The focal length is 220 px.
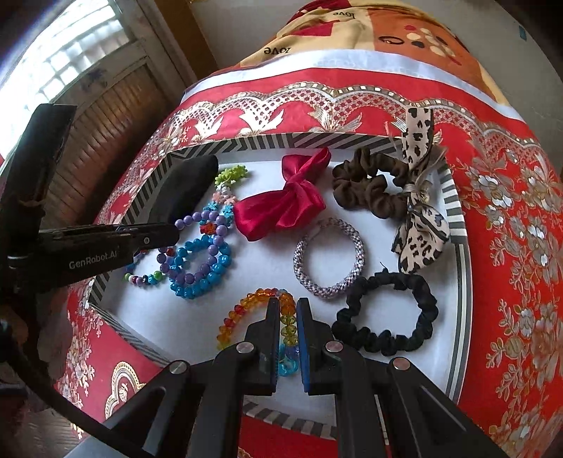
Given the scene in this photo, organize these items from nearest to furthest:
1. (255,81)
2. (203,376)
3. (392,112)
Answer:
(203,376)
(392,112)
(255,81)

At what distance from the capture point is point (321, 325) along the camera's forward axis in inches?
3.69

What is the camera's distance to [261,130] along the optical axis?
27.3 cm

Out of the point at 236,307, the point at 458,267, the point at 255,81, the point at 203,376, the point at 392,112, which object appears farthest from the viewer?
the point at 255,81

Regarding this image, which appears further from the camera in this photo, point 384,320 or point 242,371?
point 384,320

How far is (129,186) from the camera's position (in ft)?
1.07

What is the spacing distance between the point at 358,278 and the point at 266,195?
101mm

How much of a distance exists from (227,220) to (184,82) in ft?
2.24

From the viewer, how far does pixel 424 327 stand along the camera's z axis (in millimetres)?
111

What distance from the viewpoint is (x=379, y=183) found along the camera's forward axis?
14.8cm

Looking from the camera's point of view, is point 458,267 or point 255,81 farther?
point 255,81

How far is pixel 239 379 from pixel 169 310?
0.476 feet

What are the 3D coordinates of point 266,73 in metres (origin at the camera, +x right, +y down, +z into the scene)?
(-0.030, -0.309, 0.286)

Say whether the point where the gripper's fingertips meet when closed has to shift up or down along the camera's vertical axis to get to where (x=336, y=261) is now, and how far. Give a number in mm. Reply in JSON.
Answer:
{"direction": "up", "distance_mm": 28}

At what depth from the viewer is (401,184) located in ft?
0.49

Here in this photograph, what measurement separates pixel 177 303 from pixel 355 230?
16.6 centimetres

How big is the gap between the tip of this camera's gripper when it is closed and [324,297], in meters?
0.03

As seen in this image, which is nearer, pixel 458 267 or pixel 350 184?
pixel 458 267

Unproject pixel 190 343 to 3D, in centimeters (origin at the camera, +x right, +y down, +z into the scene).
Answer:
(-7.7, 7.7, 15.7)

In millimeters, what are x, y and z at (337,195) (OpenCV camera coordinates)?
(45, -45, 172)

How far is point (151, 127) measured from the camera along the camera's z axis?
1.616ft

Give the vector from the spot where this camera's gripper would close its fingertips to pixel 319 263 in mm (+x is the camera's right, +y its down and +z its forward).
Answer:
(26, -26, 32)

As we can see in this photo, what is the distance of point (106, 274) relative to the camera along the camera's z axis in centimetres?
18.8

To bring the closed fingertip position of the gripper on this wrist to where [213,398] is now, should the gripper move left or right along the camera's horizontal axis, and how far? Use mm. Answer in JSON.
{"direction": "left", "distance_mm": 22}

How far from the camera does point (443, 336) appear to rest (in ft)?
0.36

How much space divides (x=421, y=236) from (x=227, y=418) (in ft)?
0.50

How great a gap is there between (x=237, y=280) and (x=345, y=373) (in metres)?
0.13
